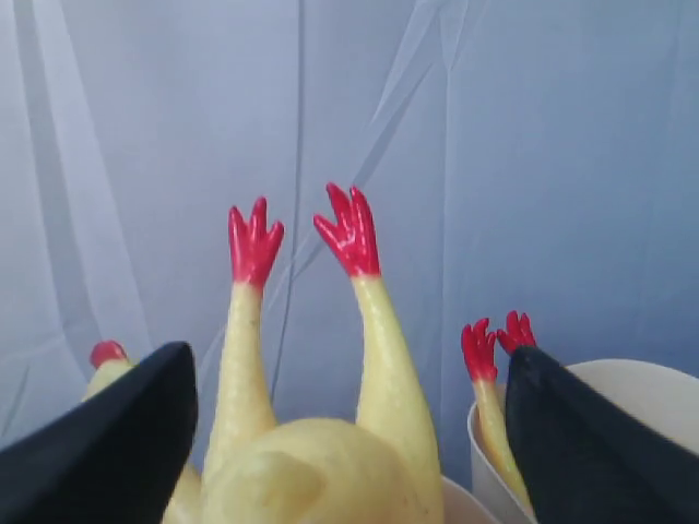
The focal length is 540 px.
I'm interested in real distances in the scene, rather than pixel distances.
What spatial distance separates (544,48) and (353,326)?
0.29 meters

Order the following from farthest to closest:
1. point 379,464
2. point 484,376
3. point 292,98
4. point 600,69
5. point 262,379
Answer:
point 600,69, point 292,98, point 484,376, point 262,379, point 379,464

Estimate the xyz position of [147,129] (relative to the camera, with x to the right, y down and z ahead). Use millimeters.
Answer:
(-135, -73, 365)

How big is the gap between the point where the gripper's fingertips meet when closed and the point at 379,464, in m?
0.07

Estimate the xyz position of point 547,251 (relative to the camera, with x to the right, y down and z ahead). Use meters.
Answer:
(0.198, 0.014, 0.535)

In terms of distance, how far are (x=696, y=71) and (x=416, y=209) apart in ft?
1.04

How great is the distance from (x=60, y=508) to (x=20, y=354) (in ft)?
1.29

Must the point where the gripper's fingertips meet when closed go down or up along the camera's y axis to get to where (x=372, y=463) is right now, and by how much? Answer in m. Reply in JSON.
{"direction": "down", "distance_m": 0.039}

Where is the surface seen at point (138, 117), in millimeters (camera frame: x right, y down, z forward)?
(-140, -80, 360)

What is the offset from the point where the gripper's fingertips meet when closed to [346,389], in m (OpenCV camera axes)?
(-0.003, 0.110, 0.384)

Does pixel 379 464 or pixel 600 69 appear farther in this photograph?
pixel 600 69

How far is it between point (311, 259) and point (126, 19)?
8.57 inches

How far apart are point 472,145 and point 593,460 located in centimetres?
40.9

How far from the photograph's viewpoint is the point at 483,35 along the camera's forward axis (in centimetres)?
43.9

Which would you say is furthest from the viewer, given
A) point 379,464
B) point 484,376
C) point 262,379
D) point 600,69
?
point 600,69

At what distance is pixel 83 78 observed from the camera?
34.1 centimetres

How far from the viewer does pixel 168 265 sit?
404 millimetres

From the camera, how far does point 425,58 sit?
1.402 feet

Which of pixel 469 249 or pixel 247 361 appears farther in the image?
pixel 469 249

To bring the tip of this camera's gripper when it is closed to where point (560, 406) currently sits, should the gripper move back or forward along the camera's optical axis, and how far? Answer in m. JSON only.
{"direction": "back", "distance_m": 0.028}

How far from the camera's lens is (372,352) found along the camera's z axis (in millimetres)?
222

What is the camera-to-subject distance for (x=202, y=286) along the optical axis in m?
0.42

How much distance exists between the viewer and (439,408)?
551 millimetres

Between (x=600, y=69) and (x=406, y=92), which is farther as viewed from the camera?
(x=600, y=69)

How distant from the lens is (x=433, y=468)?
0.20 m

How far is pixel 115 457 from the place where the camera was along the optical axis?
0.269 ft

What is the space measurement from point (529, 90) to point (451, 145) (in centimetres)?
8.5
